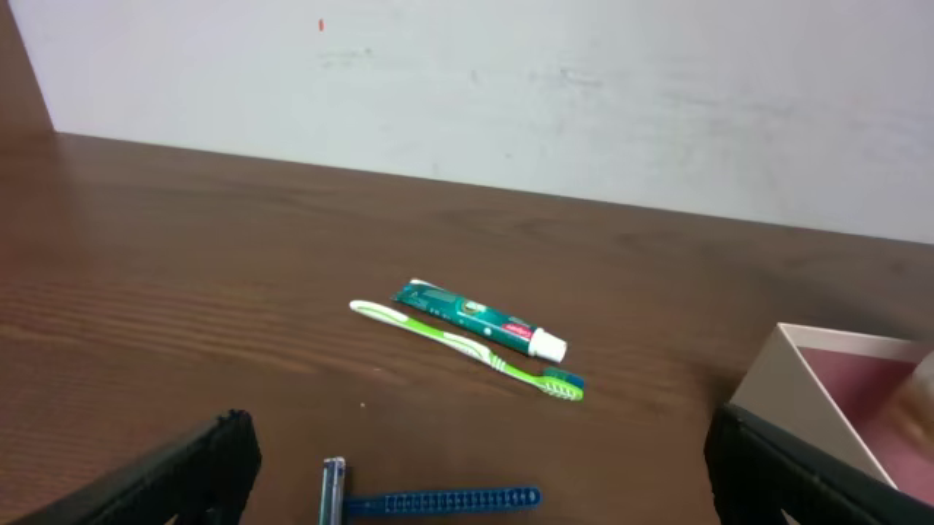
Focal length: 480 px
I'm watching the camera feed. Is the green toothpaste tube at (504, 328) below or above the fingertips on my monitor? above
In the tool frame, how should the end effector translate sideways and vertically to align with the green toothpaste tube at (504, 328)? 25 millimetres to the right, 125 millimetres down
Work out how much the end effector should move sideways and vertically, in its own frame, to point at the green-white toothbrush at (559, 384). 61 millimetres to the right, 144 millimetres down
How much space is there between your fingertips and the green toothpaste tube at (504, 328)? 257 millimetres
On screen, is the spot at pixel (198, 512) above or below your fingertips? below
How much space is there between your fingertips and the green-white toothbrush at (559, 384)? 241 millimetres
